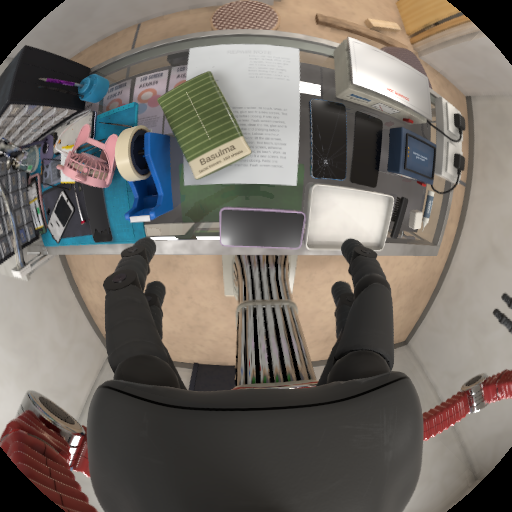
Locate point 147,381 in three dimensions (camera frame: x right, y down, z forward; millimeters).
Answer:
(-25, 29, 33)

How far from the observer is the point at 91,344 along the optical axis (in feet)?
4.946

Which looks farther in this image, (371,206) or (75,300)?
(75,300)

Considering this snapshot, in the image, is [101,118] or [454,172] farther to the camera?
[454,172]

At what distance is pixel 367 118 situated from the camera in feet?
0.887

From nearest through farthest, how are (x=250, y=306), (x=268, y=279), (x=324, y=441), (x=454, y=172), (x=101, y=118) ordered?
(x=324, y=441) → (x=101, y=118) → (x=454, y=172) → (x=250, y=306) → (x=268, y=279)

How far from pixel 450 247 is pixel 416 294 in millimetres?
711

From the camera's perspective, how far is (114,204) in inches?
12.83

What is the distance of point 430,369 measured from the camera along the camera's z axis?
1.433m

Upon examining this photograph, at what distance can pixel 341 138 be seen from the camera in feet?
0.948

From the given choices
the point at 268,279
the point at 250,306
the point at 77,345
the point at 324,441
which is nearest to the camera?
the point at 324,441

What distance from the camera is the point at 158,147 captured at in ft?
0.806

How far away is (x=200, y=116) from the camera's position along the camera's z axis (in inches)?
9.46

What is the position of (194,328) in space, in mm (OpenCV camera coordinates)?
(-577, 680, 1653)

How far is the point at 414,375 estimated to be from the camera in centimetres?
152.8

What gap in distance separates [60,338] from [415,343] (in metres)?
4.261

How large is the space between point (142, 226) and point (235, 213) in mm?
200

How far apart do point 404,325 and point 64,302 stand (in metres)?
3.968

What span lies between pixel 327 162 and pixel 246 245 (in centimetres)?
22.5

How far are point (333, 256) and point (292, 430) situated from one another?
1473mm

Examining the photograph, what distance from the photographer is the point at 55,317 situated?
3.430 ft

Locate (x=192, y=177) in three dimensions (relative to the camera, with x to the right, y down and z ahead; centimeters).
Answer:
(-11.7, -14.5, 32.1)
